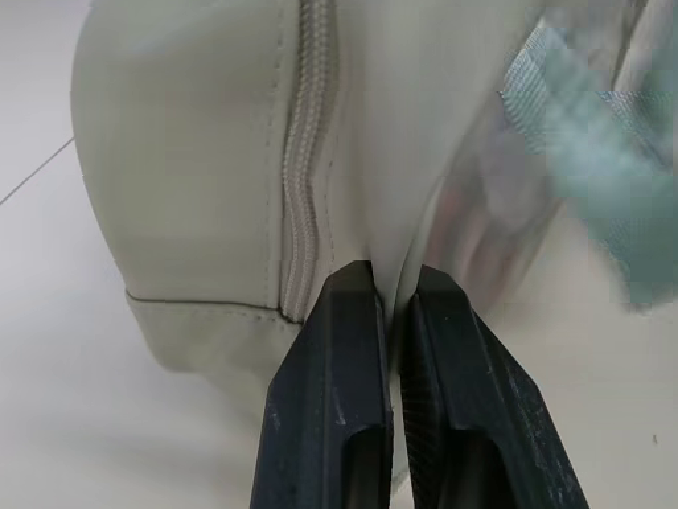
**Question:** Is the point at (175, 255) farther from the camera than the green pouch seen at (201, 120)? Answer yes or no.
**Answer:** Yes

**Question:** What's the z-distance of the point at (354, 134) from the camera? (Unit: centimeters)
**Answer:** 8.8 cm

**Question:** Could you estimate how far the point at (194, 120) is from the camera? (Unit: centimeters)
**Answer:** 9.3 cm

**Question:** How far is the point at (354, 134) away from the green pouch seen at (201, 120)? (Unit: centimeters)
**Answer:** 2.8 cm

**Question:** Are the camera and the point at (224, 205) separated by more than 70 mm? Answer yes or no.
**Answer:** Yes

